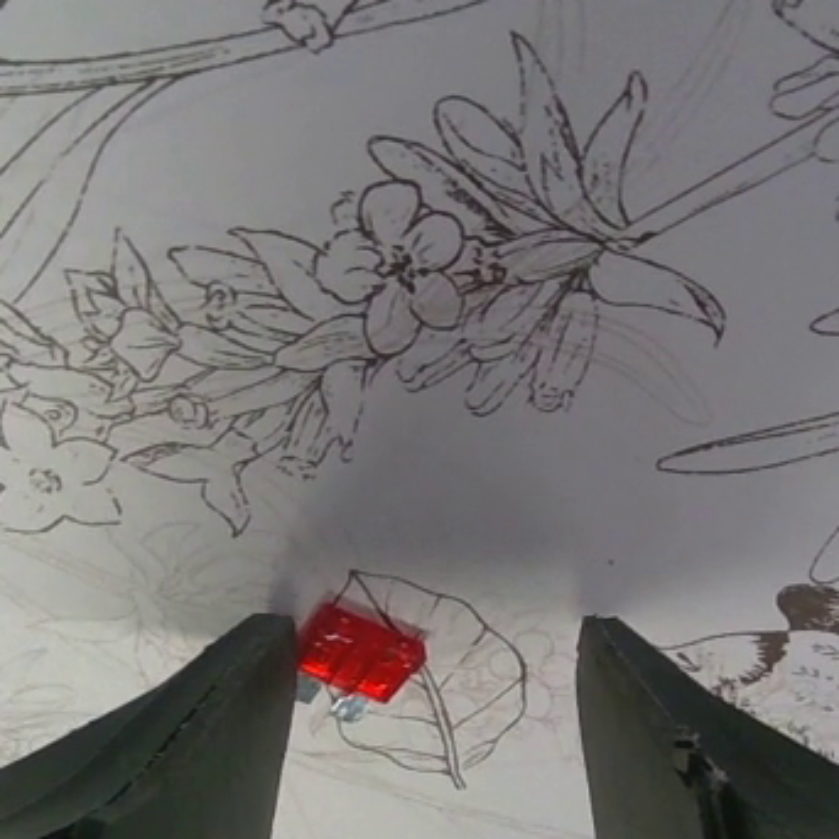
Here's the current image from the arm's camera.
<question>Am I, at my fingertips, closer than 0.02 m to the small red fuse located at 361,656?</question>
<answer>Yep</answer>
